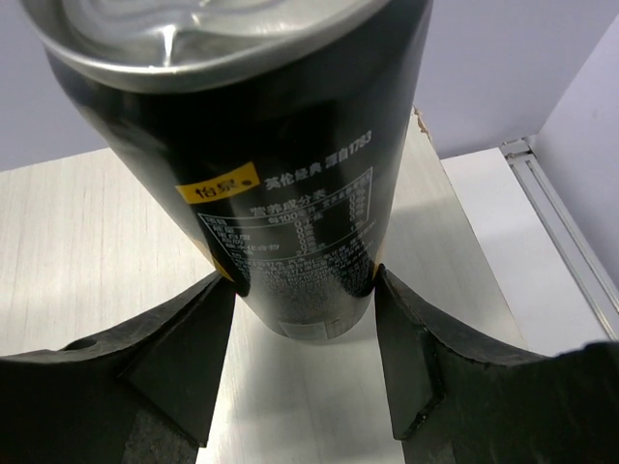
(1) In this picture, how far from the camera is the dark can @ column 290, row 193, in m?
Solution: About 0.065 m
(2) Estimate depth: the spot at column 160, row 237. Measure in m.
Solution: About 0.184 m
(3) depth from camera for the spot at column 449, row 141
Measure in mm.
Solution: About 592 mm
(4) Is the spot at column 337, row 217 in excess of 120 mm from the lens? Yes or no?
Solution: No
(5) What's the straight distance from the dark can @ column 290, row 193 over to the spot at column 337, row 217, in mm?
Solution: About 14 mm
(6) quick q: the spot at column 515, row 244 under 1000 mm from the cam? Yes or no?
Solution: Yes
